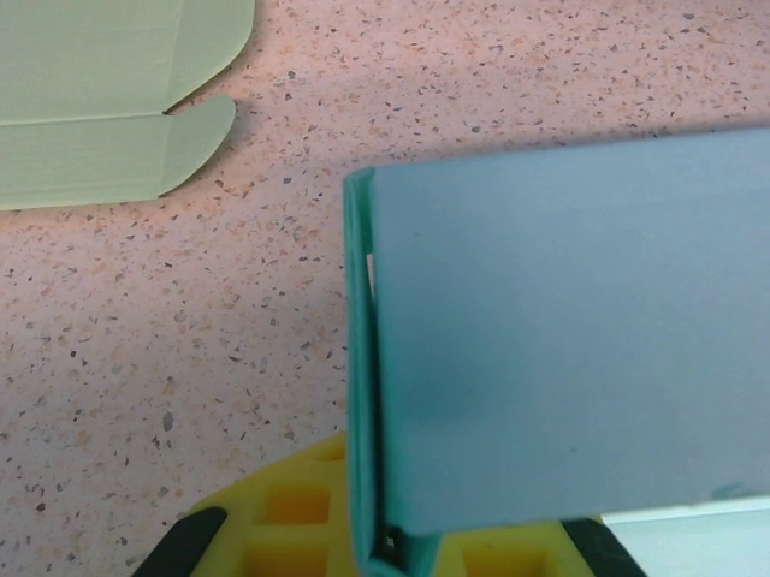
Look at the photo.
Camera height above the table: 145 mm
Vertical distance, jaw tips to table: 46 mm
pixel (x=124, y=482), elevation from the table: 0 mm
